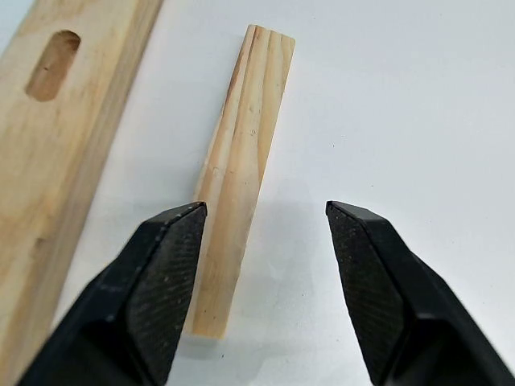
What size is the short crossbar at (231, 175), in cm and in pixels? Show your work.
Actual size ~ 15.2 cm
Edge pixels: (192, 337), (267, 29)
Size in pixels = sqrt((267 - 192)**2 + (337 - 29)**2) = 317 px
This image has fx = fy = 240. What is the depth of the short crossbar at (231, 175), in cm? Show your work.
Distance = focal length * actual size / size in pixels = 240 * 15.2 / 317 = 11.5 cm
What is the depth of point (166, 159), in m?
0.122
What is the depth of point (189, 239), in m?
0.084
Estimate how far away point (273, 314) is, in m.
0.110
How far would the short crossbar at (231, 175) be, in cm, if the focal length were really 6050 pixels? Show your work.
Distance = focal length * actual size / size in pixels = 6050 * 15.2 / 317 = 290.1 cm
